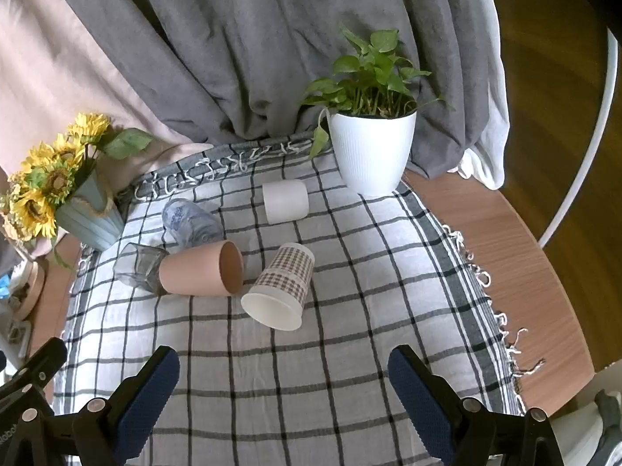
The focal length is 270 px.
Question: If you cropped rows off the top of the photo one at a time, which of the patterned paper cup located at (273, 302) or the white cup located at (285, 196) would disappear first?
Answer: the white cup

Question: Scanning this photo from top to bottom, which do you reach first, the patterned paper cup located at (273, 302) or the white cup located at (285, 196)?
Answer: the white cup

